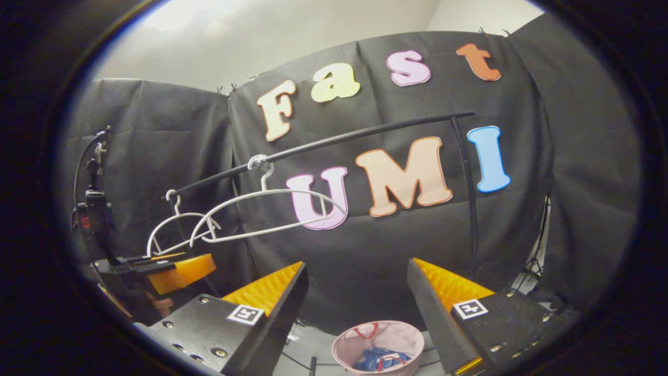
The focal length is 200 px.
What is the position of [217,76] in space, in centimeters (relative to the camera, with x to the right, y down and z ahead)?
(-86.4, -87.8, 93.9)

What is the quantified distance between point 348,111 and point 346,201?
0.45 metres

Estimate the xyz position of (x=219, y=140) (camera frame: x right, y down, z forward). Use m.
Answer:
(-0.661, -0.301, 0.920)

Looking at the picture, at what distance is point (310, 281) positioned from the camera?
0.88m

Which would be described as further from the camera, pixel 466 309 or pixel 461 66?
pixel 461 66

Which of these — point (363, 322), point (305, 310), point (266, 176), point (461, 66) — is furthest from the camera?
point (305, 310)

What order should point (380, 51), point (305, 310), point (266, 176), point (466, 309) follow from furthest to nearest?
point (305, 310) → point (380, 51) → point (266, 176) → point (466, 309)

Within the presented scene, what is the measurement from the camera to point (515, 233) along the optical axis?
1.735ft

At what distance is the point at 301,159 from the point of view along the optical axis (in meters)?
0.90

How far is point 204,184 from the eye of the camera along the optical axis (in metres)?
0.44

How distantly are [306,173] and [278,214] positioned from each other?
27.5 cm

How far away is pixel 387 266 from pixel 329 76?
1.05m

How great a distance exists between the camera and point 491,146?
549 mm

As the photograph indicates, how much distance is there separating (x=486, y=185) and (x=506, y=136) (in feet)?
0.86

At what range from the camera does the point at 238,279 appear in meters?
0.85

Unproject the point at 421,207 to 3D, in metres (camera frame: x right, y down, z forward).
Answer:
(0.355, 0.092, 0.715)

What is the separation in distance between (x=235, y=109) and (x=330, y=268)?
1176mm

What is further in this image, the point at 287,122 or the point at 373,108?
the point at 287,122

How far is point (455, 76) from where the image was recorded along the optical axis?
571mm

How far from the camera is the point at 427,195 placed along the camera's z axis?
69.8 cm

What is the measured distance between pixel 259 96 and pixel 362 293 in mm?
1324

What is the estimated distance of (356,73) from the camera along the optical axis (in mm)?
745

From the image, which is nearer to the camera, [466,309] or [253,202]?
[466,309]
